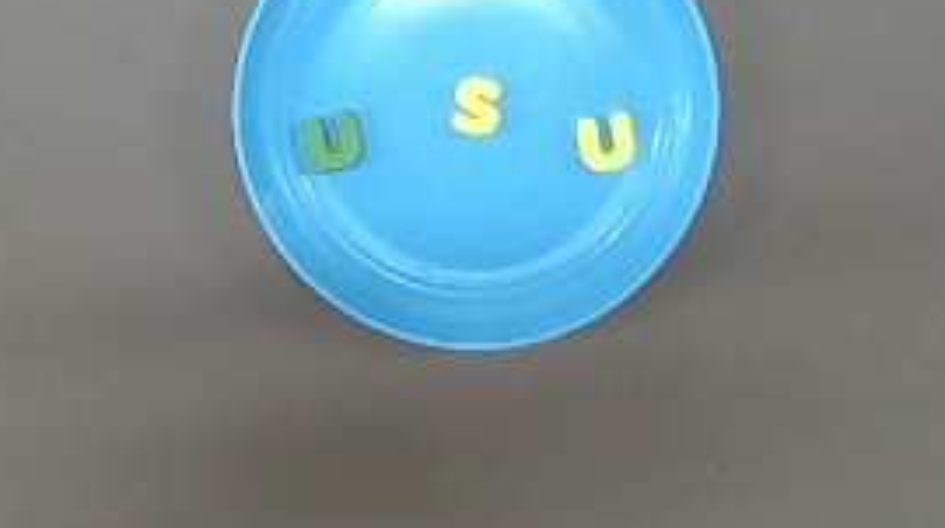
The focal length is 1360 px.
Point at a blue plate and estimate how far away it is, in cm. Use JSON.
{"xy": [477, 99], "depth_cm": 56.9}
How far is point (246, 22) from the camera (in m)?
0.58
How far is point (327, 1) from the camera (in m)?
0.57
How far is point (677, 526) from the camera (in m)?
0.59
